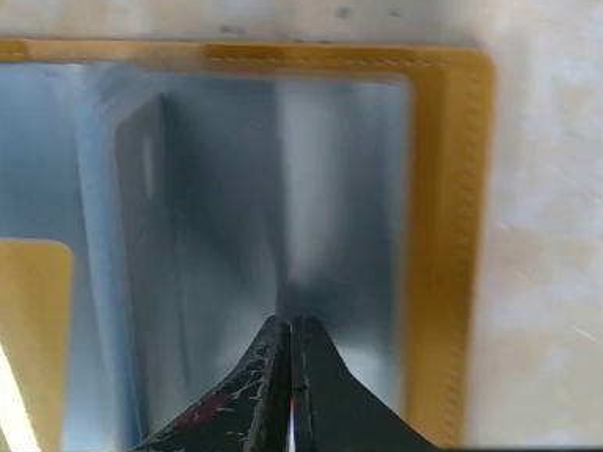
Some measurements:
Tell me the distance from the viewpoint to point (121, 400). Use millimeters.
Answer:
161 mm.
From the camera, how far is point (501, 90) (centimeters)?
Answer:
13.2 cm.
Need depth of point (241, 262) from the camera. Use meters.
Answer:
0.154 m.
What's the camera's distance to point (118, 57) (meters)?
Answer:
0.150 m.
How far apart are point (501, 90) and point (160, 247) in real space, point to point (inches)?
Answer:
3.2 in.
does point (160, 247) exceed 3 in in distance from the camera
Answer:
Yes.
